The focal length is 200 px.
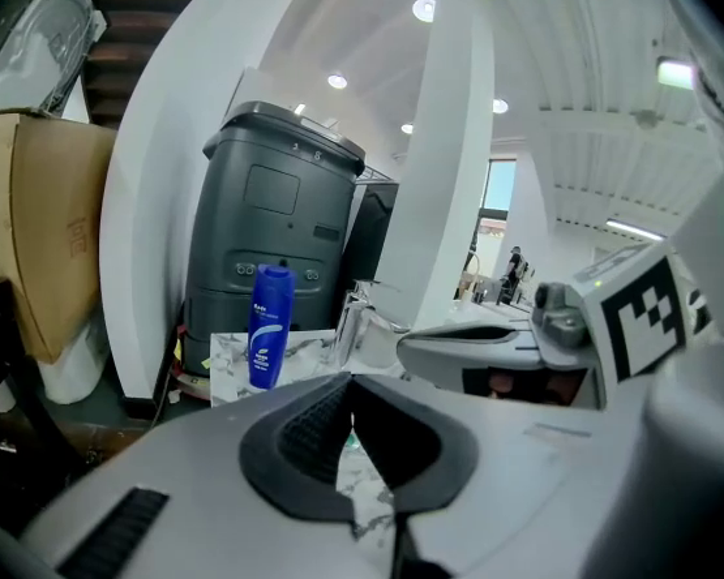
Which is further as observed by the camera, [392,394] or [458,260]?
[458,260]

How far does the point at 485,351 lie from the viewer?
11.7 cm

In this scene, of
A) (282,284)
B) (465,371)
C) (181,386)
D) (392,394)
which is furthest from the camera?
(181,386)

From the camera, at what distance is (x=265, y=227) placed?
52.9 centimetres

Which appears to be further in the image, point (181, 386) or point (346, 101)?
point (346, 101)

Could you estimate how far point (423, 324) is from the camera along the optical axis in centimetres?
65.4

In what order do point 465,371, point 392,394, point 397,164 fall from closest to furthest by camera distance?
point 392,394 → point 465,371 → point 397,164

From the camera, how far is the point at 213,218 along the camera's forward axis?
451mm

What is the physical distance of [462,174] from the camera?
52.3 centimetres

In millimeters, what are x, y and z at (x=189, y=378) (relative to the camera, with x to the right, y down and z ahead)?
(-591, 326, 515)

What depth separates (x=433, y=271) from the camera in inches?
22.95

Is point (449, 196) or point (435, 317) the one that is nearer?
point (449, 196)

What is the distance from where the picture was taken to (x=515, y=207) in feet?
14.379

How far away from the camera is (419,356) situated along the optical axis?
13.7 cm

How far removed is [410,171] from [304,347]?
2.258 feet

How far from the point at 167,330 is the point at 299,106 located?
6081 mm

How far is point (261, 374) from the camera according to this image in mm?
249

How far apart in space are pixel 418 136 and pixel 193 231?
0.861m

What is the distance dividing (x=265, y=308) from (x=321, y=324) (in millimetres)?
595

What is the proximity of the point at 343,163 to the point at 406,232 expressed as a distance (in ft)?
1.106

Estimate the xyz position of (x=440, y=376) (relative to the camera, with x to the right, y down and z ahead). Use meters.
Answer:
(0.053, 0.058, 0.124)

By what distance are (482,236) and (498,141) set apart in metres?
2.939

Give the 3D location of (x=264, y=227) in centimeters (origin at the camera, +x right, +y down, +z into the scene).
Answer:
(-29.1, -18.4, 52.7)
